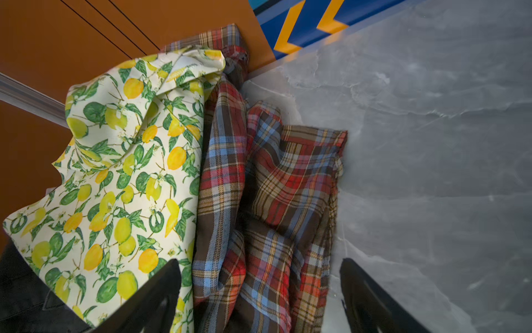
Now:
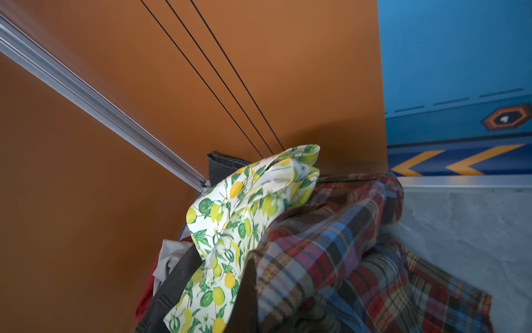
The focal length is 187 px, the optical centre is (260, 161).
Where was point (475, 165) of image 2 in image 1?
[337, 18]
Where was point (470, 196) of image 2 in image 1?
[333, 44]
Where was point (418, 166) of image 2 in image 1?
[295, 36]
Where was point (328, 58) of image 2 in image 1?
out of view
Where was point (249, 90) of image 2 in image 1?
out of view
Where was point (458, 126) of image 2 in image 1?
out of view
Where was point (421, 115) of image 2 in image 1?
out of view
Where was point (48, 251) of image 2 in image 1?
out of view
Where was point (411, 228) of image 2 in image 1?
[286, 93]
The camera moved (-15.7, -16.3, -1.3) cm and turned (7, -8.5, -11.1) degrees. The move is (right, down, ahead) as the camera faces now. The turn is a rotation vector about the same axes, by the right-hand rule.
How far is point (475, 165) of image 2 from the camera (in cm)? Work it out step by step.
Match in image 1: (337, 18)
Lens distortion: small, but non-square pixels can throw off triangulation
Depth ≈ 32.3 cm
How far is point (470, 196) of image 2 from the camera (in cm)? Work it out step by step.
Match in image 1: (333, 44)
Lens distortion: small, but non-square pixels can throw off triangulation
Depth ≈ 30.8 cm
